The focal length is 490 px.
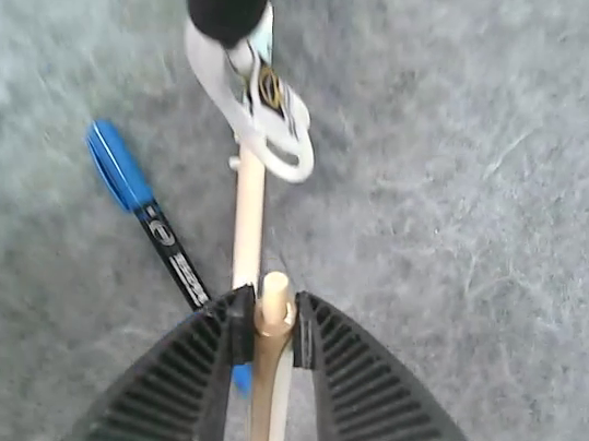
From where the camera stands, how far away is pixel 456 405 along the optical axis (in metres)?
0.25

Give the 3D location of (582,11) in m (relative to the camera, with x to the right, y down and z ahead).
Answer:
(0.156, -0.114, 0.264)

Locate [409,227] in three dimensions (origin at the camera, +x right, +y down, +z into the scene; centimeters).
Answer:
(5.8, 0.4, 24.7)

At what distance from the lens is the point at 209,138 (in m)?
0.24

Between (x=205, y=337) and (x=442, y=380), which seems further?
(x=442, y=380)

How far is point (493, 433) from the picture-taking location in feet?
0.81

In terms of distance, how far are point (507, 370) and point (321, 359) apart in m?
0.18

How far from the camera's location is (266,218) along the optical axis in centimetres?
23.8

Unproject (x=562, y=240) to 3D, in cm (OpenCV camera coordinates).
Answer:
(14.2, 1.1, 25.8)

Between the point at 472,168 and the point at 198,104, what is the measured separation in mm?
142

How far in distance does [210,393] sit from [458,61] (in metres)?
0.22

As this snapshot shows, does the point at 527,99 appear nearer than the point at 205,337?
No

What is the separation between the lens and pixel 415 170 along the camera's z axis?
9.78 inches

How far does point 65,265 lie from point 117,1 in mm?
124

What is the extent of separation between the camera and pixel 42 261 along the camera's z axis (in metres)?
0.23

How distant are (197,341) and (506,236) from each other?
0.648ft

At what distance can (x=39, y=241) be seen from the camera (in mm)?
226

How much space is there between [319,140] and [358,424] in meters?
0.17

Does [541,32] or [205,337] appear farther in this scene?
[541,32]

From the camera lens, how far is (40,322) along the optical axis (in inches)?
8.84

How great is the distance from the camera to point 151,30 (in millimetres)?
235
